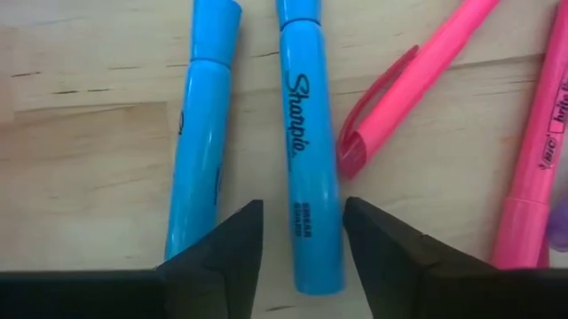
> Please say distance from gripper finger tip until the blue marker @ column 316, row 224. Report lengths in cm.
1.5 cm away.
